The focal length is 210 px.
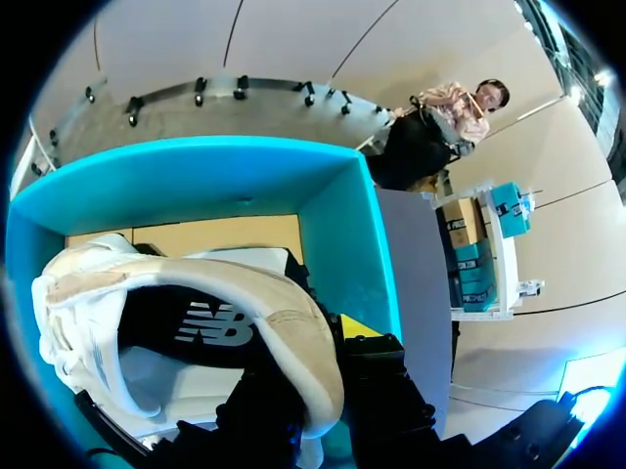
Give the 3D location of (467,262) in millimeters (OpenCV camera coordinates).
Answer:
(853, 134, 1041)

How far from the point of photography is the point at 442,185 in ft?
6.150

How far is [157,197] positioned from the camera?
124mm

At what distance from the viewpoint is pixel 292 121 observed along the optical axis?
1.240 metres

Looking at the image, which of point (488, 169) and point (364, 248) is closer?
point (364, 248)

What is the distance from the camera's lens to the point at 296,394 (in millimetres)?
55

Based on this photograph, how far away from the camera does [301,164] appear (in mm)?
137

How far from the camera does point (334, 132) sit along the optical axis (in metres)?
1.390

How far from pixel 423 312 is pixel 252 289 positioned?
1.168ft

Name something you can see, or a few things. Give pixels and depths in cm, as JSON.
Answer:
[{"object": "white-and-beige laced sneaker", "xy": [245, 293], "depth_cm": 6.9}, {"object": "teal cardboard shoebox", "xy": [343, 234], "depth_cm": 16.4}]

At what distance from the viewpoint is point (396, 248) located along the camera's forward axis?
13.13 inches

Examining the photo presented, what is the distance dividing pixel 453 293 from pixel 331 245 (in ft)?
4.346

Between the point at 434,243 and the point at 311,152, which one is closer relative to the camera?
the point at 311,152

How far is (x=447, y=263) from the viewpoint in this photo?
1178mm

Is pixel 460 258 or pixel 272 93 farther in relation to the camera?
pixel 272 93

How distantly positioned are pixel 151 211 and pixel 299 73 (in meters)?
1.551

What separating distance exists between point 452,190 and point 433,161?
1281 mm

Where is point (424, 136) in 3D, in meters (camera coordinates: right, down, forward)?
(0.485, -0.521, 0.853)
